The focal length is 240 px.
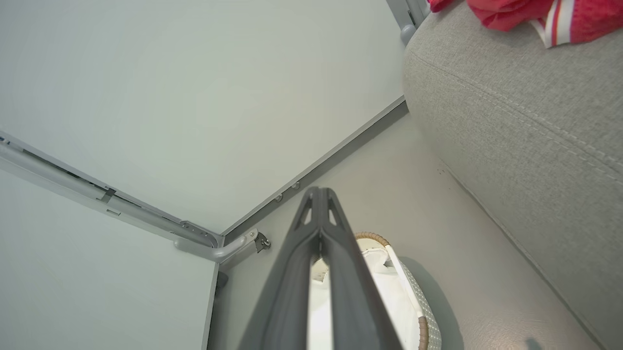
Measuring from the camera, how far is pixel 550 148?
0.574 ft

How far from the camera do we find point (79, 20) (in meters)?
0.48

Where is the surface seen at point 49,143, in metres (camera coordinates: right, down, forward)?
(-0.787, -0.152, 0.666)

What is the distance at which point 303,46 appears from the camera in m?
0.60

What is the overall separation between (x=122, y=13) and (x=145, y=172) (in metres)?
0.47

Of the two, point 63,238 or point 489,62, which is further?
point 63,238

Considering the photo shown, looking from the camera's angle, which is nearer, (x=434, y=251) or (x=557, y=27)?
(x=557, y=27)

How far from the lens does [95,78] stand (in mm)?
574

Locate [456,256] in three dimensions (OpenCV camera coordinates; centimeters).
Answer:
(29.6, 12.8, 47.9)

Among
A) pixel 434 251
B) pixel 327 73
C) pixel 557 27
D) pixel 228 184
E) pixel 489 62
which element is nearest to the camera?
pixel 557 27

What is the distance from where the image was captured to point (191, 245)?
34.65 inches

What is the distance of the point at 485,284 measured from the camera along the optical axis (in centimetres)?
42.3

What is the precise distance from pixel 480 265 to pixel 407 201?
223 mm

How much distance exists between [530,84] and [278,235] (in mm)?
832

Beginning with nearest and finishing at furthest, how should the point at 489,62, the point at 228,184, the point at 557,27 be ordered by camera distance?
the point at 557,27
the point at 489,62
the point at 228,184

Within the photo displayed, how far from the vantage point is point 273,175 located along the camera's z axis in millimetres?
866

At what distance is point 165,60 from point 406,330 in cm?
80.6

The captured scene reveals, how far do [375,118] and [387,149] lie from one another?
10.7cm

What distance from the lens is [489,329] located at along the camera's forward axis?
1.270ft

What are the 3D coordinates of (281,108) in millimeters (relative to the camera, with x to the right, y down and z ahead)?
(-90, -255, 702)

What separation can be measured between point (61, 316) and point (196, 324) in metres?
0.35

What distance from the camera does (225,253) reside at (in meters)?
0.92
